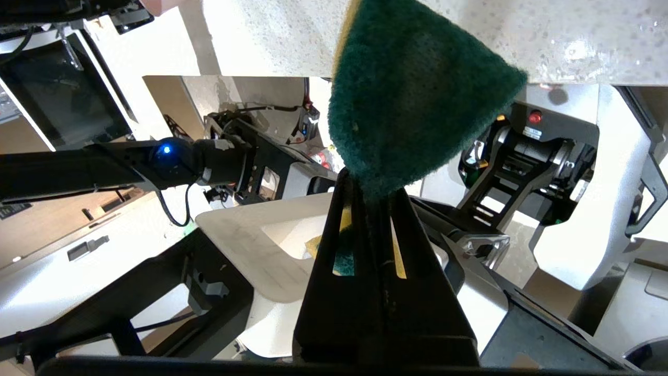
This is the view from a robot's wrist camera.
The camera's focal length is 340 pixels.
Q1. Say which is more distant from the camera: the spot at pixel [663, 266] or the spot at pixel [104, 336].
A1. the spot at pixel [663, 266]

Q2. The spot at pixel [251, 290] is less than 20cm from camera, true?
A2. no

Q3. How do the spot at pixel [618, 127] and the spot at pixel [484, 198] compare, which is closer to the camera?
A3. the spot at pixel [618, 127]

Q4. Camera distance of the spot at pixel [136, 37]?
A4. 75.0cm

Q5. How far is the spot at pixel [663, 266] away from the spot at pixel [101, 219]?
A5. 367.9cm

